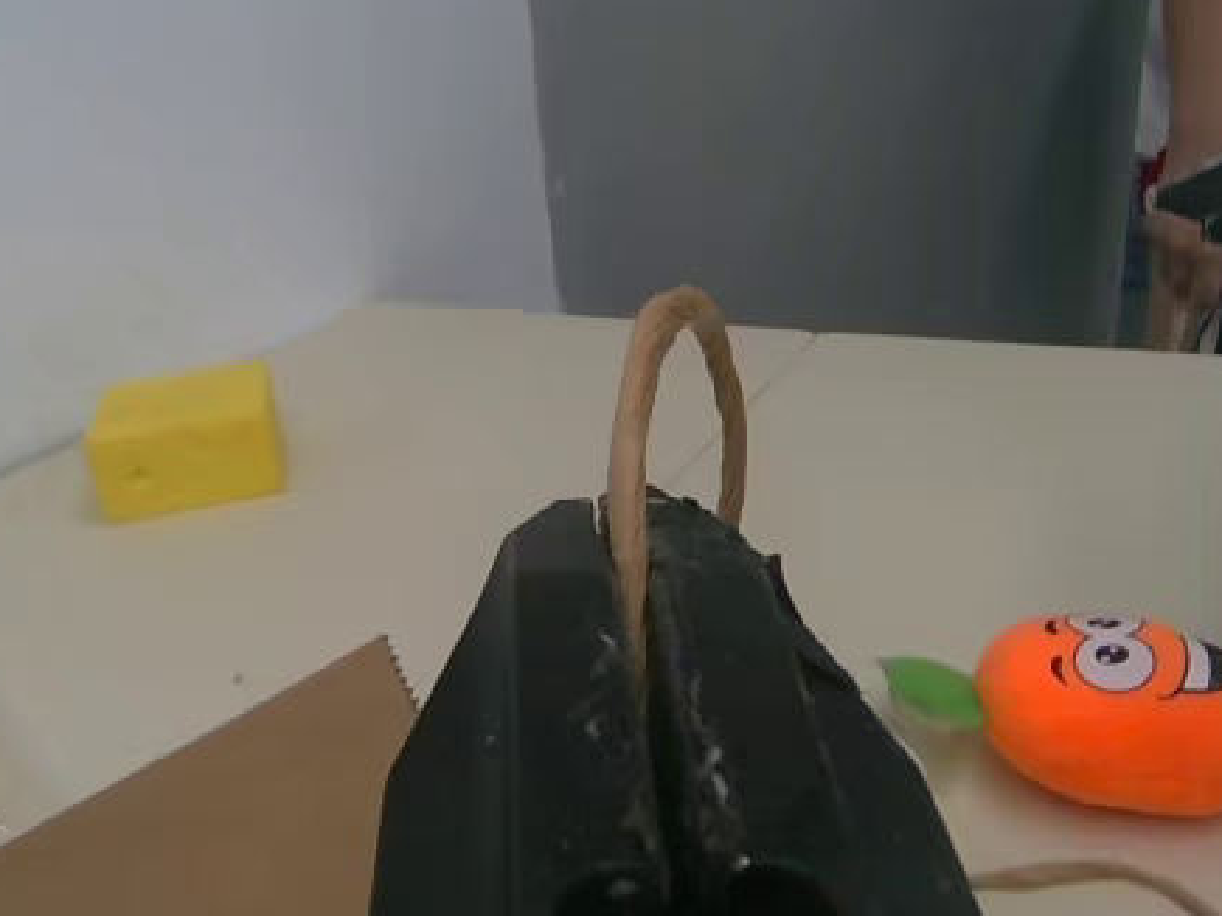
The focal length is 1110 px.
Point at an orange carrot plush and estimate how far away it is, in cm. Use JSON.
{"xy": [1125, 712], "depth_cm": 29.9}
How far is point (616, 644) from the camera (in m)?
0.067
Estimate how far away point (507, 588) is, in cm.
7.3
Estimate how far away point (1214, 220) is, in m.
0.274
